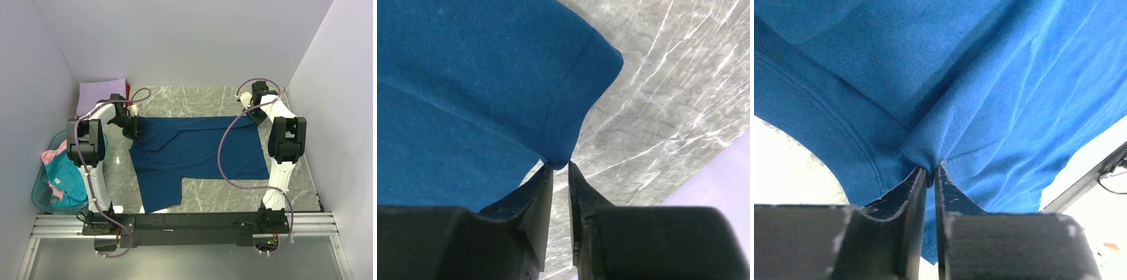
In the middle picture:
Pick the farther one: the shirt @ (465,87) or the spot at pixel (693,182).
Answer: spot at pixel (693,182)
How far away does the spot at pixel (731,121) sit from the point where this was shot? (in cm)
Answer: 23.2
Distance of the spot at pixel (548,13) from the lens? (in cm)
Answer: 11.6
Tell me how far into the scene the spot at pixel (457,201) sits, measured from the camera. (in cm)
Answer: 18.9
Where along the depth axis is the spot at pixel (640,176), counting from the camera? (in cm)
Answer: 24.8
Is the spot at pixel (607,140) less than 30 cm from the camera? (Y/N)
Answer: Y
